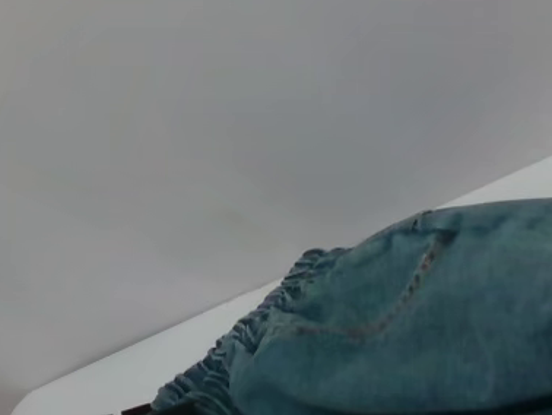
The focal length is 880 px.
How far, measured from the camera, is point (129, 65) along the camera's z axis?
476 mm

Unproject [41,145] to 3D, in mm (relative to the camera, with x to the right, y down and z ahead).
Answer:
(-147, -39, 547)

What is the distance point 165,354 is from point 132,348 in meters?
0.070

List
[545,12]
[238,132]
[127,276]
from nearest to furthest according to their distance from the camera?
[545,12] < [238,132] < [127,276]

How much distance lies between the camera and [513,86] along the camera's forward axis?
1.408ft

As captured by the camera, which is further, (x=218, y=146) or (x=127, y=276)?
(x=127, y=276)

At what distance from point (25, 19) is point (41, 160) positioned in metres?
0.116

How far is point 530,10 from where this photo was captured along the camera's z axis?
0.396 metres

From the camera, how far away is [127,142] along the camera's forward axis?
0.524 metres

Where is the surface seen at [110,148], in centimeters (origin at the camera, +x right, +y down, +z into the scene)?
(-10.1, -3.6, 53.3)

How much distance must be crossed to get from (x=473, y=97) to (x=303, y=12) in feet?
0.304

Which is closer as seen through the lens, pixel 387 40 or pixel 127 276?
pixel 387 40

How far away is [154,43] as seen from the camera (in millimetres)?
459

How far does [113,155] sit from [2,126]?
0.073 m

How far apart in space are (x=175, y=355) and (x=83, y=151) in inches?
7.54

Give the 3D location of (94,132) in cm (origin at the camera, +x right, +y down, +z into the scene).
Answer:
(-10.9, -4.5, 52.4)

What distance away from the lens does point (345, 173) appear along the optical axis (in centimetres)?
50.2

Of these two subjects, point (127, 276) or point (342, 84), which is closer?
point (342, 84)

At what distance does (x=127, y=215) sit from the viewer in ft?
1.912

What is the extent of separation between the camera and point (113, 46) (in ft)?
1.533

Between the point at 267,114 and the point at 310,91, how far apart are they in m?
0.031

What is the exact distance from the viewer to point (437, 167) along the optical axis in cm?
48.1

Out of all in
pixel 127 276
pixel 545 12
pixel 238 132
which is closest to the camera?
pixel 545 12
